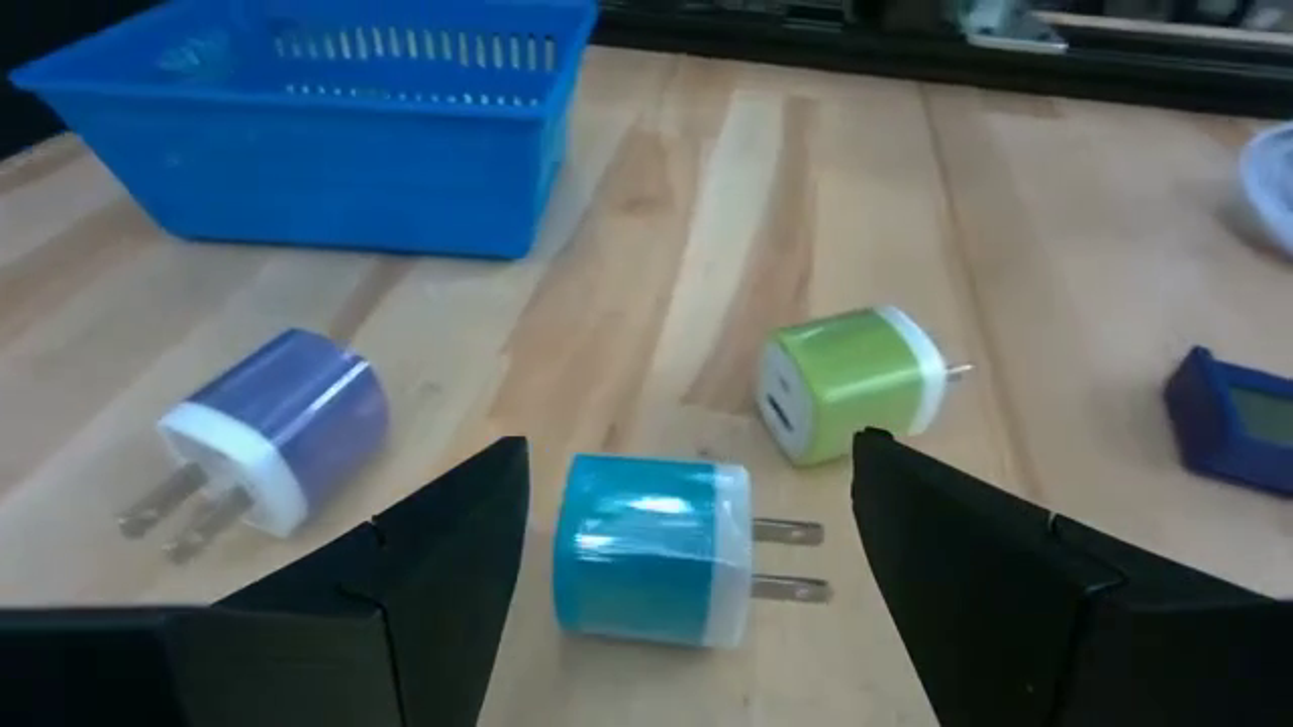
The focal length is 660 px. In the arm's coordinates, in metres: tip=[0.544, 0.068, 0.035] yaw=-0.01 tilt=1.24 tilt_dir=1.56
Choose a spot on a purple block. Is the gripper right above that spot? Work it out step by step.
Purple block: at (273, 437)
Going straight down, the gripper lands at: (703, 513)
Gap right in the image ≈ -0.083 m
Gap up in the image ≈ 0.017 m
Image right, in the arm's axes = (cos(yaw), sin(yaw)) = (cos(-0.01), sin(-0.01)) = (1.000, -0.010)
Image up, in the arm's axes = (-sin(yaw), cos(yaw)) = (0.010, 1.000)
Move = gap right × image right + gap up × image up = -0.083 × (1.000, -0.010) + 0.017 × (0.010, 1.000) = (-0.083, 0.018) m
Target = tip + move = (0.544, 0.068) + (-0.083, 0.018) = (0.461, 0.086) m
Length of the move = √((-0.083)² + 0.018²) = 0.085 m
Lined up (within 0.02 m)? 0.085 ≥ 0.02, so no
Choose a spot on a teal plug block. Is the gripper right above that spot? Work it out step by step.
Teal plug block: at (647, 550)
Going straight down, the gripper lands at: (703, 513)
Gap right in the image ≈ -0.010 m
Gap up in the image ≈ -0.006 m
Image right, in the arm's axes = (cos(yaw), sin(yaw)) = (cos(-0.01), sin(-0.01)) = (1.000, -0.010)
Image up, in the arm's axes = (-sin(yaw), cos(yaw)) = (0.010, 1.000)
Move = gap right × image right + gap up × image up = -0.010 × (1.000, -0.010) + (-0.006) × (0.010, 1.000) = (-0.010, -0.006) m
Target = tip + move = (0.544, 0.068) + (-0.010, -0.006) = (0.534, 0.062) m
Length of the move = √((-0.010)² + (-0.006)²) = 0.012 m
Lined up (within 0.02 m)? 0.012 < 0.02, so yes
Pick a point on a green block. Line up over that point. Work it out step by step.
Green block: at (849, 384)
Going straight down, the gripper lands at: (703, 513)
Gap right in the image ≈ 0.036 m
Gap up in the image ≈ 0.037 m
Image right, in the arm's axes = (cos(yaw), sin(yaw)) = (cos(-0.01), sin(-0.01)) = (1.000, -0.010)
Image up, in the arm's axes = (-sin(yaw), cos(yaw)) = (0.010, 1.000)
Move = gap right × image right + gap up × image up = 0.036 × (1.000, -0.010) + 0.037 × (0.010, 1.000) = (0.036, 0.037) m
Target = tip + move = (0.544, 0.068) + (0.036, 0.037) = (0.580, 0.105) m
Length of the move = √(0.036² + 0.037²) = 0.052 m
Lined up before the move (within 0.02 m)? 0.052 ≥ 0.02, so no
